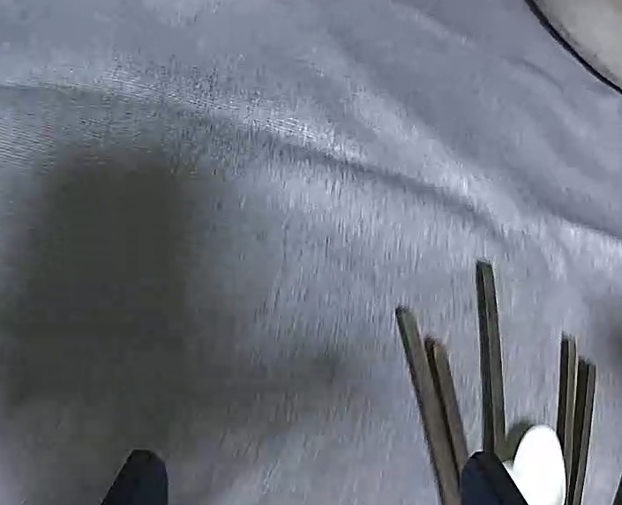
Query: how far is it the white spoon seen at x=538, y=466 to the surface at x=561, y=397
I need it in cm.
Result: Estimated: 4.3 cm.
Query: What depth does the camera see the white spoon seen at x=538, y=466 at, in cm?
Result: 19.6 cm from the camera.
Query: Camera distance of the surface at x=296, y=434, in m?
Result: Somewhere near 0.185 m.
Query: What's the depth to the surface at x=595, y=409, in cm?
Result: About 23.0 cm from the camera.
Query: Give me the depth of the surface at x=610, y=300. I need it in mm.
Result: 259 mm from the camera.
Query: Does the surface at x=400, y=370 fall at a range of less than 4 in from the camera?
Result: Nope
